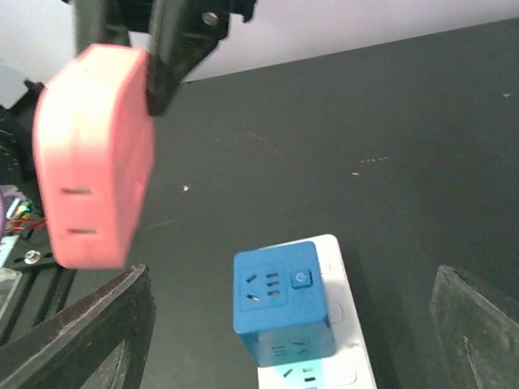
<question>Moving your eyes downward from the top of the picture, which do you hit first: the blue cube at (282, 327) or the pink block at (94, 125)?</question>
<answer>The pink block</answer>
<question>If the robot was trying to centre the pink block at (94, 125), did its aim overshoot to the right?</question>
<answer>Yes</answer>
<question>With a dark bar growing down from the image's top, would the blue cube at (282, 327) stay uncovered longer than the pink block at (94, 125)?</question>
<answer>Yes</answer>
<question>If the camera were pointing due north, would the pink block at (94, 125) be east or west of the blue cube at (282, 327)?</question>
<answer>West</answer>
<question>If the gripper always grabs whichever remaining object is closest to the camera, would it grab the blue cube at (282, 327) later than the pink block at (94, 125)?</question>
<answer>Yes</answer>
